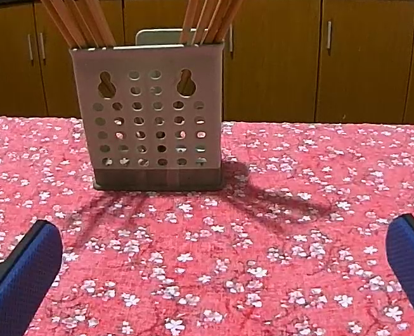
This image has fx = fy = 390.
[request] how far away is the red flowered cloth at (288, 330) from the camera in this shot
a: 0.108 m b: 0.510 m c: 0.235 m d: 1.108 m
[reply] c
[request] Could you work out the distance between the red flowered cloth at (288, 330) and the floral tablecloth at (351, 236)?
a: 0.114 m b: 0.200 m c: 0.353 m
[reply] a
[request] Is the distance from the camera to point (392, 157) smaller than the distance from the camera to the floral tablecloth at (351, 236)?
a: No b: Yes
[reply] a
